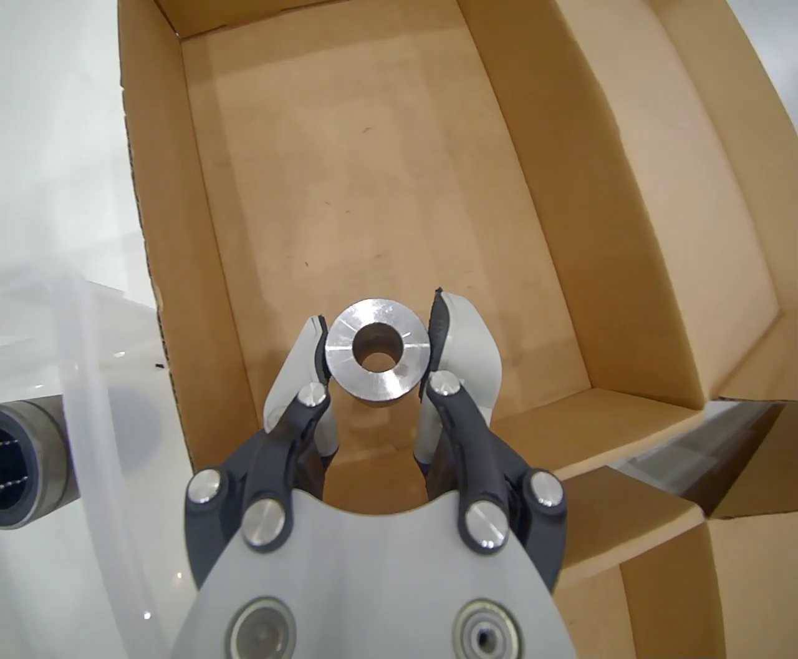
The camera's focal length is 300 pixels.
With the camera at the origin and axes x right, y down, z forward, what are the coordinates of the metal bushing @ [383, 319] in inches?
(-0.1, 0.0, 4.4)
